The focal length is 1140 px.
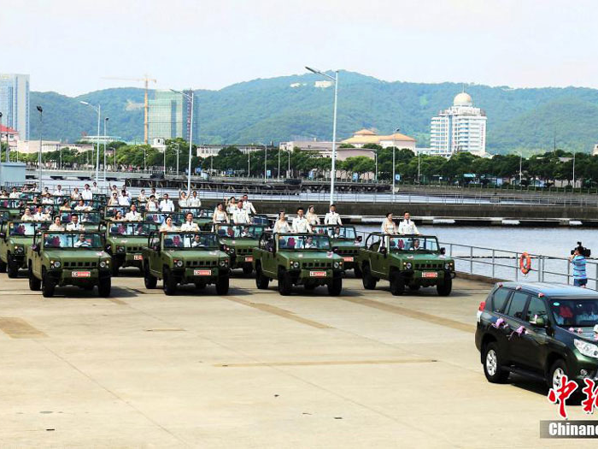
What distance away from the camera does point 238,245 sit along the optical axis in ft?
115

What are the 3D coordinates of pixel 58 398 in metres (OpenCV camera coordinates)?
(-3.19, 2.31, 15.13)

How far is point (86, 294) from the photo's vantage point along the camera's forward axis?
29733 millimetres

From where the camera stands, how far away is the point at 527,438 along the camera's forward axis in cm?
1305

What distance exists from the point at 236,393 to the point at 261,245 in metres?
16.4

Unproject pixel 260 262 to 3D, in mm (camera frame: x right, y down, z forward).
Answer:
(-1090, 1079, 31959)

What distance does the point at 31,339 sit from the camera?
68.8 feet

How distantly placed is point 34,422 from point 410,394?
5229 millimetres

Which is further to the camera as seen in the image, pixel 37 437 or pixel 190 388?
pixel 190 388

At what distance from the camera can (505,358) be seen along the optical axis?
54.8 ft

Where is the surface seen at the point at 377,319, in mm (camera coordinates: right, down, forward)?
(1737, 2108, 25304)

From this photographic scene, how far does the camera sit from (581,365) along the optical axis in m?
14.9

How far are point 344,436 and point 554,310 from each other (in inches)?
176

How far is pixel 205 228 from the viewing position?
1611 inches

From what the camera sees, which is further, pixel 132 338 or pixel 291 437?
pixel 132 338

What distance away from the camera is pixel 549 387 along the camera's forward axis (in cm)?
1579

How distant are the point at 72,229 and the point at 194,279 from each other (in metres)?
4.14

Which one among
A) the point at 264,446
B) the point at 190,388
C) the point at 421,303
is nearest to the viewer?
the point at 264,446

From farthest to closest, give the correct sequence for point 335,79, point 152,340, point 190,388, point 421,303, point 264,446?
point 335,79
point 421,303
point 152,340
point 190,388
point 264,446

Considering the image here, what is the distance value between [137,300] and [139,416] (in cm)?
1459

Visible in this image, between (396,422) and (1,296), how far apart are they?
1711cm

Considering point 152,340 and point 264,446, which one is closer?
point 264,446

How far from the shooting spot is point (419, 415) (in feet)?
47.2
